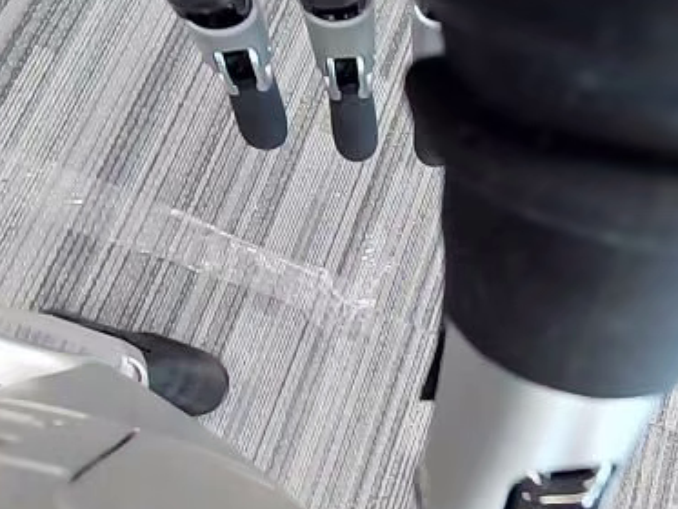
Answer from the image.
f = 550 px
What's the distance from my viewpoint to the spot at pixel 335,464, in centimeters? 58.7 cm.
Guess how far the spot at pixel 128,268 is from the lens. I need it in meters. 0.561 m.
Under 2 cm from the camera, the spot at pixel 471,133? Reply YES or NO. NO.
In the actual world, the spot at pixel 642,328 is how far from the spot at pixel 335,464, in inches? 22.6 in.
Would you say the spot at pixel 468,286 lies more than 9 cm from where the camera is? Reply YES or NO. NO.
